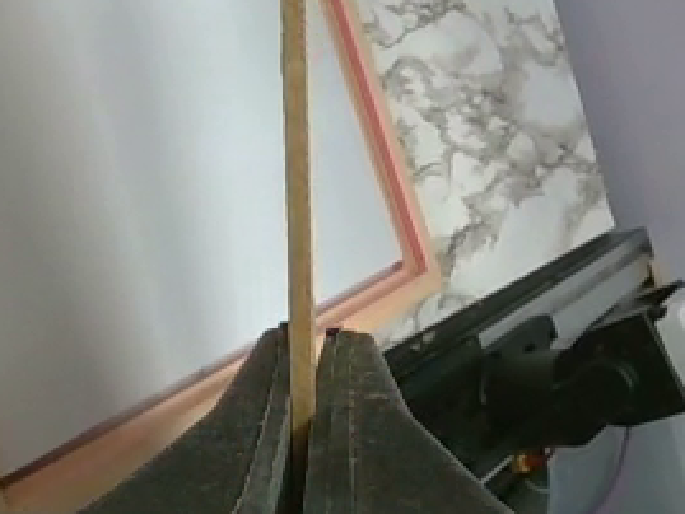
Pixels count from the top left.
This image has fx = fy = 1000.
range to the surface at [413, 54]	68 centimetres
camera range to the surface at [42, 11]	45 centimetres
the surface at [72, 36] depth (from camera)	46 centimetres
